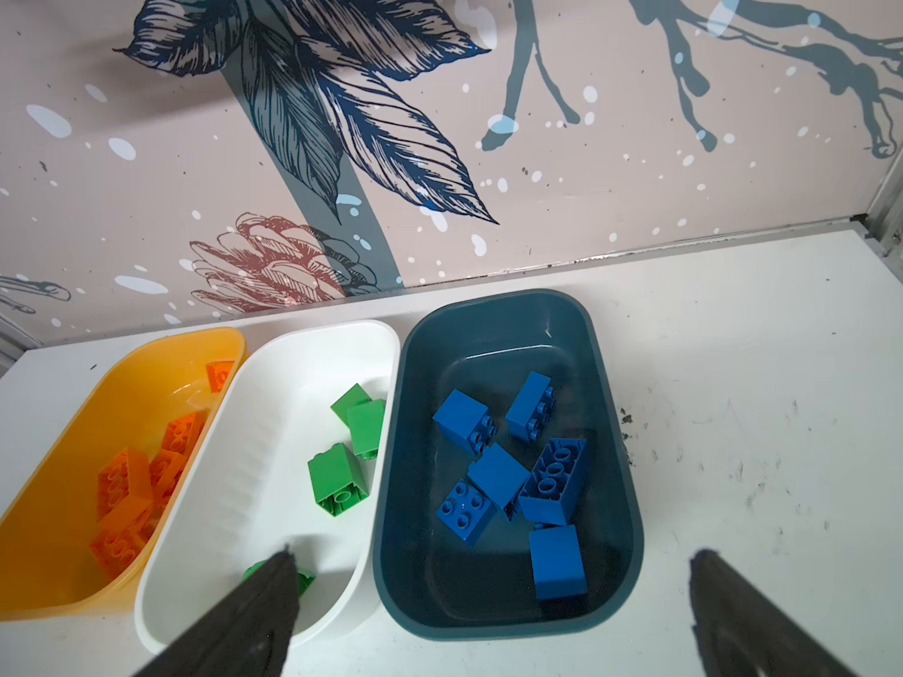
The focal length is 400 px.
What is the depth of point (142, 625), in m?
0.244
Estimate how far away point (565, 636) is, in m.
0.253
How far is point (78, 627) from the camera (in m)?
0.321
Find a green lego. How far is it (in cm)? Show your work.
Position in the image: (334, 468)
Endpoints: (320, 453), (351, 506)
Span in the image = sqrt((351 - 320)**2 + (506 - 453)**2) = 61 px
Real span ~ 5.0 cm
Distance = focal length * real span / span in the image = 400 * 5.0 / 61 = 32.8 cm
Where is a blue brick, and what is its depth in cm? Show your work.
Position in the image: (556, 553)
Endpoints: (532, 566), (581, 558)
Span in the image = sqrt((581 - 532)**2 + (566 - 558)**2) = 50 px
Real span ~ 3.2 cm
Distance = focal length * real span / span in the image = 400 * 3.2 / 50 = 25.6 cm
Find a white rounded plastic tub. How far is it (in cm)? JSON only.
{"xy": [245, 512], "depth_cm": 34.0}
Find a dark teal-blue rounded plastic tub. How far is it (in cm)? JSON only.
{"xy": [455, 592], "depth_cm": 27.7}
